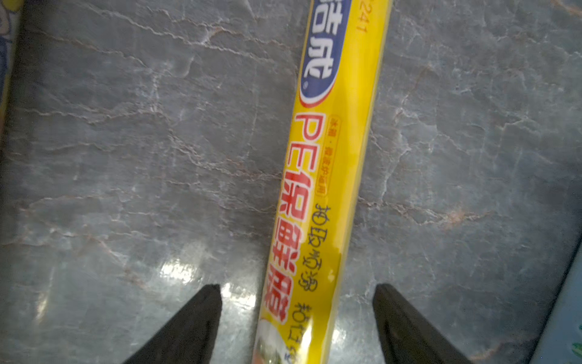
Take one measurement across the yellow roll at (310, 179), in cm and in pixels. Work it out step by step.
Real size ≈ 3.6 cm
Endpoints: (282, 175), (358, 188)
Size in the image = √((358 - 282)² + (188 - 175)²) = 77 px
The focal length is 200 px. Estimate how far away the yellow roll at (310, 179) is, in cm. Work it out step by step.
Distance = focal length × real size / size in the image = 200 × 3.6 / 77 = 9.4 cm
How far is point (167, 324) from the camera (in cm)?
6.7
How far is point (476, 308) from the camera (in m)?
0.160
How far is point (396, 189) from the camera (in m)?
0.140
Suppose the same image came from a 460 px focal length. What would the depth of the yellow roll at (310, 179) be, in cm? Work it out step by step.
Distance = focal length × real size / size in the image = 460 × 3.6 / 77 = 21.5 cm
